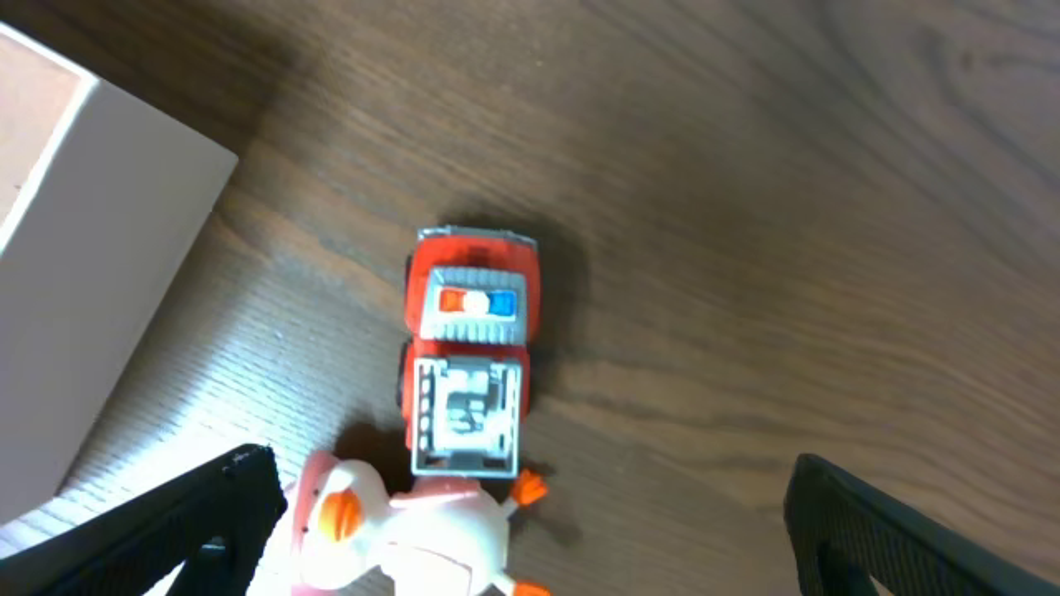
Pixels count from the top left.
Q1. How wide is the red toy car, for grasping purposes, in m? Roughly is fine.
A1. Roughly 0.05 meters.

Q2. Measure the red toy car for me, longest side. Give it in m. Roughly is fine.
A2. My estimate is 0.10 meters.

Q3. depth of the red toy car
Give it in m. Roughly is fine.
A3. Somewhere near 0.21 meters.

